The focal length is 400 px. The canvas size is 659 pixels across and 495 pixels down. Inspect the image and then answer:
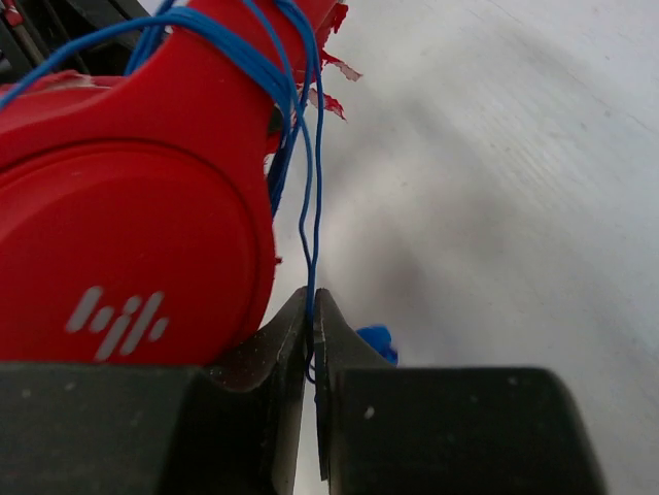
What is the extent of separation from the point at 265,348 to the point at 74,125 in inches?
2.18

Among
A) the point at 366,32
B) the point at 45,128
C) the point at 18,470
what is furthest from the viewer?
the point at 366,32

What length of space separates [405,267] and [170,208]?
0.155 metres

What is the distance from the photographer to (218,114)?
0.078 m

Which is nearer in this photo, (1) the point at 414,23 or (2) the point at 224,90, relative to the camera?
(2) the point at 224,90

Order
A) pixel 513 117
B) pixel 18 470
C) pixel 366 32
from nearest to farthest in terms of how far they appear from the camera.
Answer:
pixel 18 470
pixel 513 117
pixel 366 32

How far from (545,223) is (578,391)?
66mm

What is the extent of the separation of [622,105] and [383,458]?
0.611 ft

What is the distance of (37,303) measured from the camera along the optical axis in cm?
6.4

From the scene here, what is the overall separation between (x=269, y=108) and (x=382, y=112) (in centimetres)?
18.7

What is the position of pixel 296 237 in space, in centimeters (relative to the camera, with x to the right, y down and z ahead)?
(-2.4, -1.1, 28.7)

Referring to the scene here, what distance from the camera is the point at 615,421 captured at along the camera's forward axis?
13.2 centimetres

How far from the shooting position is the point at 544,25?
0.193m

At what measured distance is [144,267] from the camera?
7.2 centimetres

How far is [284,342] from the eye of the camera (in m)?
0.093

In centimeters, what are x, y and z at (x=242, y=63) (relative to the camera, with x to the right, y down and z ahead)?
(-1.7, -3.8, 7.9)

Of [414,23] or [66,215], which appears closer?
[66,215]

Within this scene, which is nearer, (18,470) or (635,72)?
(18,470)

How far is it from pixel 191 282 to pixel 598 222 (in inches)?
5.92

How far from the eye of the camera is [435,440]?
0.030 metres

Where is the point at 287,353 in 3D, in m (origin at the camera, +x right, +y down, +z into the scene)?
(-0.009, 0.022, 0.088)

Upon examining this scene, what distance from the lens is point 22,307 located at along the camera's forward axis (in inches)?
2.48

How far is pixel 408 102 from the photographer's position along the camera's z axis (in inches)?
9.65
